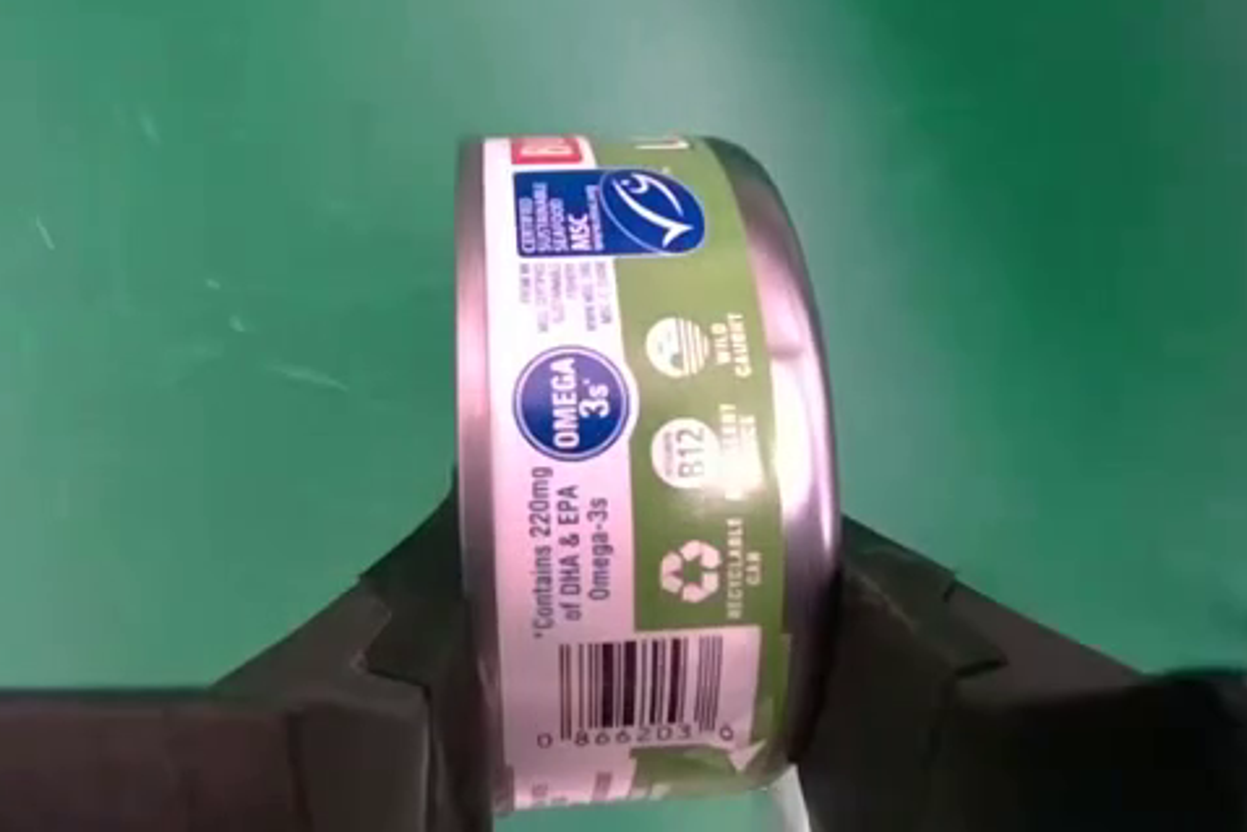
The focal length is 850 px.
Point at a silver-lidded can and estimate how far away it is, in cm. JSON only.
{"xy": [645, 416], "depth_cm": 7.6}
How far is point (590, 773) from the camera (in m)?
0.082
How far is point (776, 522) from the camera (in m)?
0.076
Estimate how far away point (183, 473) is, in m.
0.208
